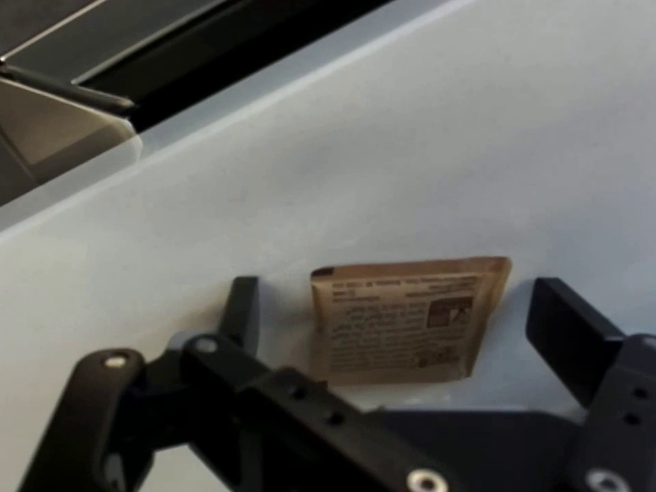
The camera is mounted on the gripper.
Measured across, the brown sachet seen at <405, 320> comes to 2 inches.
